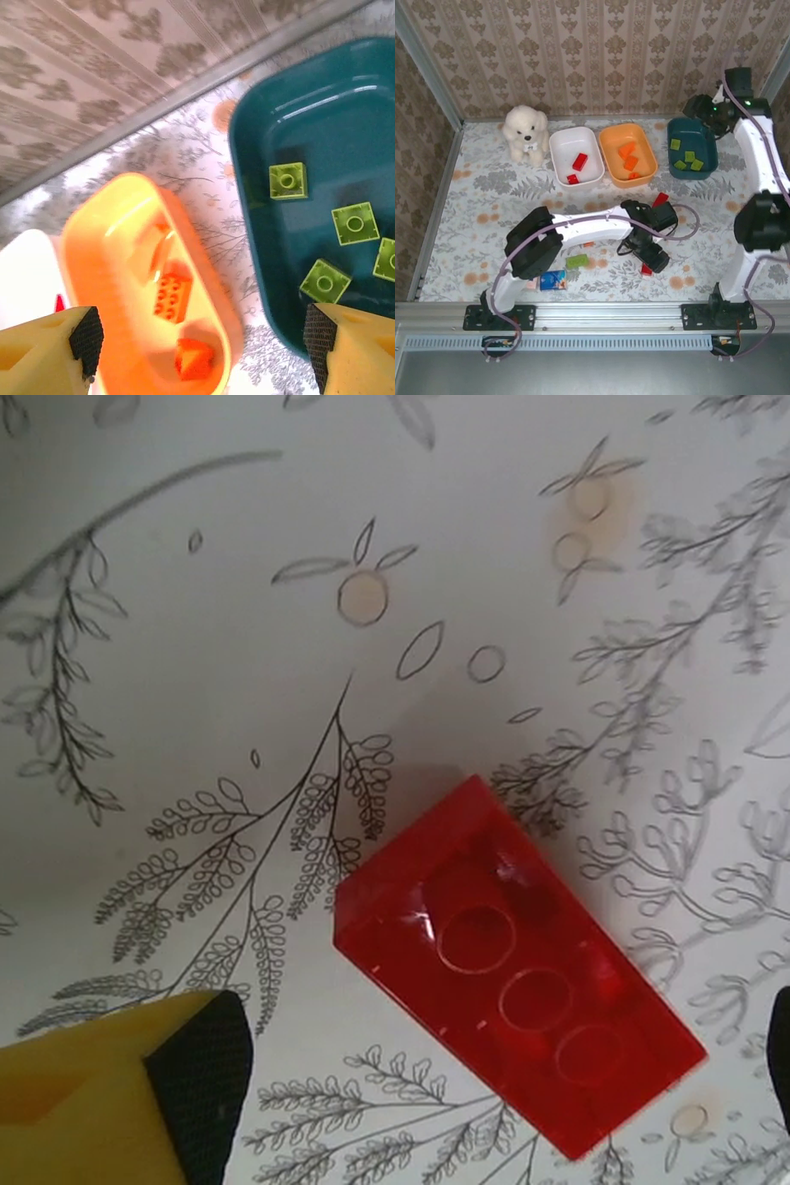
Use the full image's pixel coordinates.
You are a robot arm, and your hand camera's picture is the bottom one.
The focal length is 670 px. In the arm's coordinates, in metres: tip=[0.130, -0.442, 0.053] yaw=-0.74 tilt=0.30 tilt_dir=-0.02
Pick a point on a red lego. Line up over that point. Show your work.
Red lego: pixel (516, 994)
Spot straight below the gripper: (490, 972)
Offset right in the picture ~ 0.004 m
Offset up in the picture ~ -0.004 m
Picture right, in the arm's axes = (cos(yaw), sin(yaw)) = (cos(-0.74), sin(-0.74)) = (0.738, -0.674)
Picture up, in the arm's axes = (-sin(yaw), cos(yaw)) = (0.674, 0.738)
Move = offset right * picture right + offset up * picture up = 0.004 * (0.738, -0.674) + (-0.004) * (0.674, 0.738) = (0.000, -0.006) m
New position = tip + move = (0.130, -0.442) + (0.000, -0.006) = (0.130, -0.448) m
Length of the move = sqrt(0.000**2 + (-0.006)**2) = 0.006 m
Lined up to begin with (within 0.02 m)? 0.006 < 0.02, so yes
